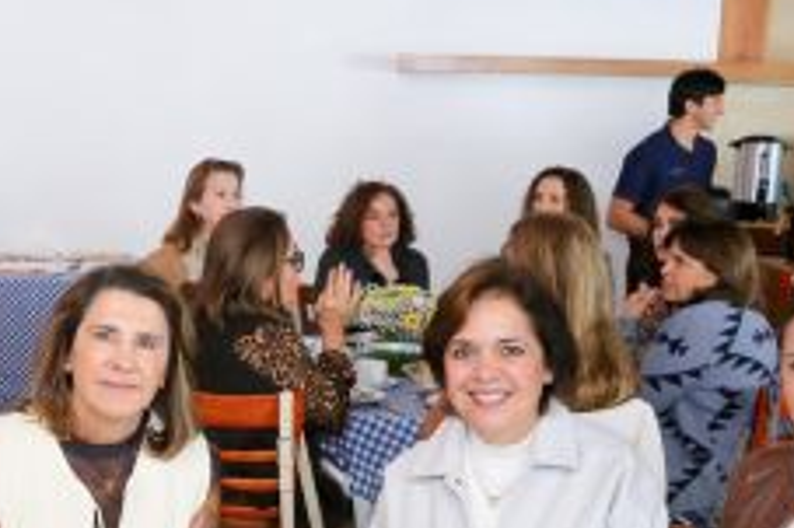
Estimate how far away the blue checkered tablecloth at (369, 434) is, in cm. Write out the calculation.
Edges: (419, 384), (343, 489)
Real size ≈ 31.6 cm
Size in pixels = √((419 − 343)² + (489 − 384)²) = 130 px
Focal length ≈ 1270 px
Depth = focal length × real size / size in pixels = 1270 × 31.6 / 130 = 308.7 cm
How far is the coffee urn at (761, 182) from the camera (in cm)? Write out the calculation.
Edges: (756, 135), (756, 218)
Real size ≈ 38.8 cm
Size in pixels = 218 − 135 = 83 px
Depth = focal length × real size / size in pixels = 1270 × 38.8 / 83 = 593.7 cm
